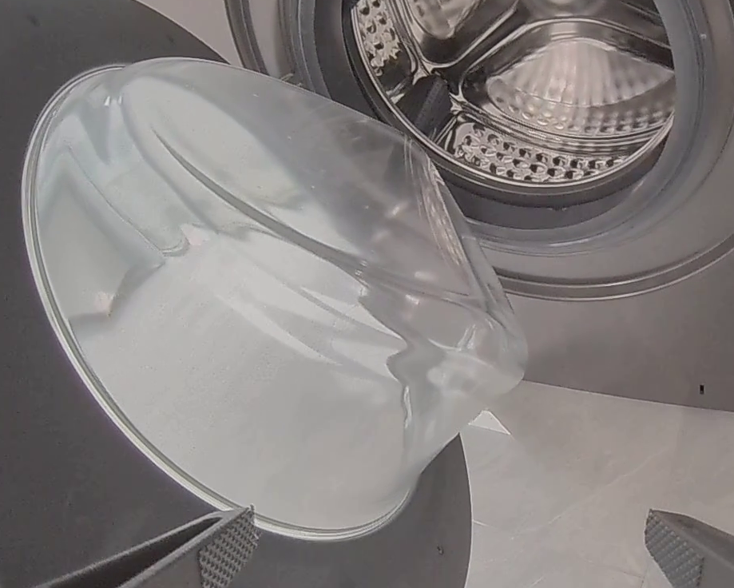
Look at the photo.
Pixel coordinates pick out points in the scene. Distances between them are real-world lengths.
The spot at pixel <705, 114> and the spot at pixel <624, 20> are thirty centimetres apart.
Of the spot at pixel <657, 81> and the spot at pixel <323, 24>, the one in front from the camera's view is the spot at pixel <323, 24>.
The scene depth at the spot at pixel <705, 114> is nineteen centimetres.
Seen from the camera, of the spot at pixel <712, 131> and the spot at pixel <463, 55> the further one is the spot at pixel <463, 55>.
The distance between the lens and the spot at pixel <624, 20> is thirty-nine centimetres.
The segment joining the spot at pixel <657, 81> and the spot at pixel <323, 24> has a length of forty-two centimetres.
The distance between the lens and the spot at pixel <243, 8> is thirty-three centimetres.
